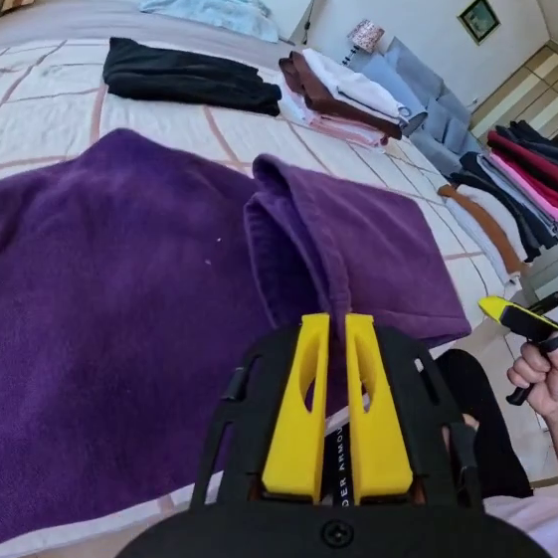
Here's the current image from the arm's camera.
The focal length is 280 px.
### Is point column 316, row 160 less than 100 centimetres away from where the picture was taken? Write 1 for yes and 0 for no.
1

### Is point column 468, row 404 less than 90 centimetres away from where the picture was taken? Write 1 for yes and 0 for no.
1

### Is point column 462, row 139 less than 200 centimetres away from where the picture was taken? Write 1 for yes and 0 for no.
0

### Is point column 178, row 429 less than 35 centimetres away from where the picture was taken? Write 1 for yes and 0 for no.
1

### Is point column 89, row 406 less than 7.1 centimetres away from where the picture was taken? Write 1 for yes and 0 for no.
0

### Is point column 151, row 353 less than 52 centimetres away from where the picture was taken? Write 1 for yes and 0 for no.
1

